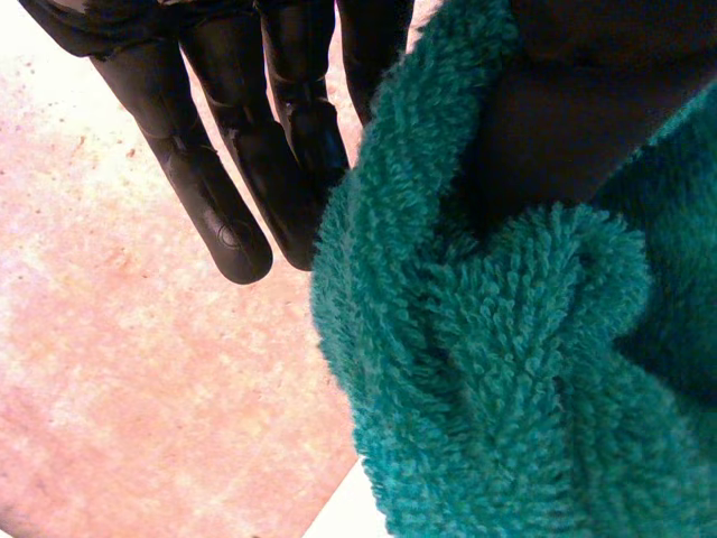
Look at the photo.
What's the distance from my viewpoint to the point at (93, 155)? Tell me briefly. Measured from the camera, the point at (93, 155) is 21.8 in away.
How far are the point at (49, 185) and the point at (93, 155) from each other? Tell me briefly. distance from the point at (49, 185) to the point at (93, 155) is roughly 2.5 in
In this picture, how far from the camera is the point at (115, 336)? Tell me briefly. The point at (115, 336) has a depth from the camera of 21.6 in.
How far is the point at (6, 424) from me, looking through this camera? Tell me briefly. Relative to the camera, the point at (6, 424) sits at a depth of 20.5 in.
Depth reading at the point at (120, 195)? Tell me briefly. The distance between the lens and the point at (120, 195) is 22.0 in.
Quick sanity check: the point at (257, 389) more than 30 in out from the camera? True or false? False.
